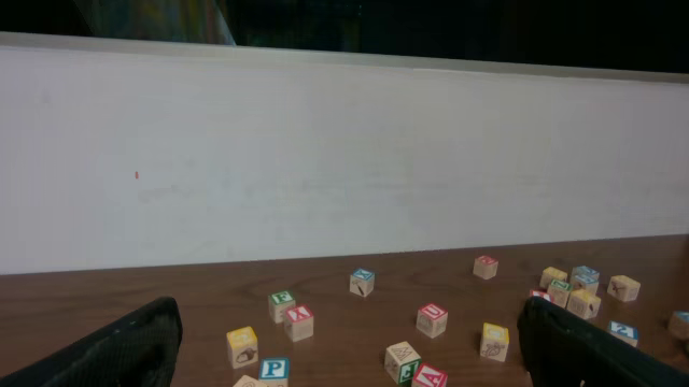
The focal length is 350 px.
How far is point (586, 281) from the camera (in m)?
0.576
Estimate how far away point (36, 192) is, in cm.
55.0
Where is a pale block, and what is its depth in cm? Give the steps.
Location: (299, 317)
Edges: (284, 323), (313, 323)
Span in pixels = 313 − 284 = 29 px
Actual span ≈ 3.8 cm
Depth = focal length × actual span ÷ span in pixels = 350 × 3.8 ÷ 29 = 45.9 cm
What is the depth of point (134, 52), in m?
0.524
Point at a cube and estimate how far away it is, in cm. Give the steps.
Location: (496, 333)
Edges: (491, 358), (497, 326)
Span in pixels = √((497 − 491)² + (358 − 326)²) = 33 px
Actual span ≈ 3.9 cm
Depth = focal length × actual span ÷ span in pixels = 350 × 3.9 ÷ 33 = 41.4 cm
